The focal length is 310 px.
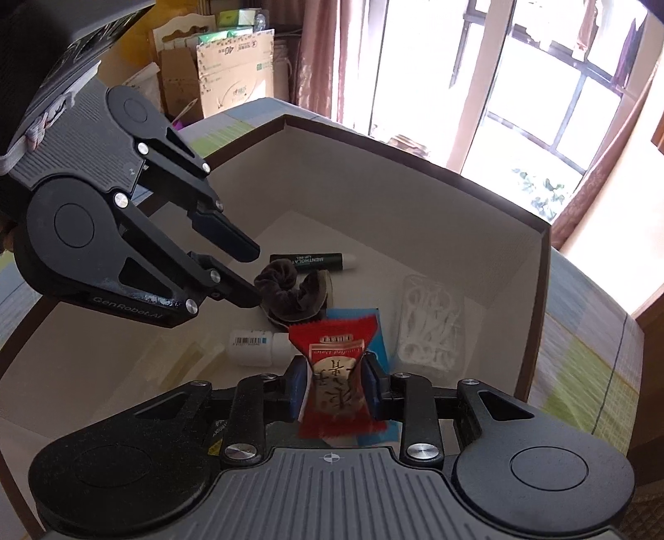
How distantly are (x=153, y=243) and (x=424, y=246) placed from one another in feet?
0.734

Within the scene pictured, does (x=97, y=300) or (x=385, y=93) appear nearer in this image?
(x=97, y=300)

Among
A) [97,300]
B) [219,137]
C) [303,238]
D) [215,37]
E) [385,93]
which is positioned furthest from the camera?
[385,93]

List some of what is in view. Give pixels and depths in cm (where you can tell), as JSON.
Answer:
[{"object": "blue sachet", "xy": [378, 339]}, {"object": "green lip gel tube", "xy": [311, 260], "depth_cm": 28.4}, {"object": "small white bottle", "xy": [253, 347], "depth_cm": 22.3}, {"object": "dark velvet scrunchie", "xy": [286, 291], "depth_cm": 24.5}, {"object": "red snack packet", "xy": [336, 366], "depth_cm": 12.7}, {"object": "checked tablecloth", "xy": [581, 353], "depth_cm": 25.1}]

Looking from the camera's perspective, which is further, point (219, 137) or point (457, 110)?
point (457, 110)

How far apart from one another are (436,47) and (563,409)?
167.2 cm

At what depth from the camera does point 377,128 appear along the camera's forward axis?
1.719 m

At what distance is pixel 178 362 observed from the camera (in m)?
0.206

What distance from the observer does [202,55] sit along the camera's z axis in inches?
30.15

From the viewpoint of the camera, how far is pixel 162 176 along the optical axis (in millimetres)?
139

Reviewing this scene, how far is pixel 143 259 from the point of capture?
0.350ft

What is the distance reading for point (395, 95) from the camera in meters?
1.499

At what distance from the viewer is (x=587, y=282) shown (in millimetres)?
312

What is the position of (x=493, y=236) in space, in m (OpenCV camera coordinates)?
(0.128, -0.041, 0.221)

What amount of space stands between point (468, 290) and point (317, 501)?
26.8 centimetres

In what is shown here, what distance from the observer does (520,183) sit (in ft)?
5.132

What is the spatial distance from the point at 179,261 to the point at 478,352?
0.229m

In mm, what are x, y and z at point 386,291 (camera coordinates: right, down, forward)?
(51, 4, 284)
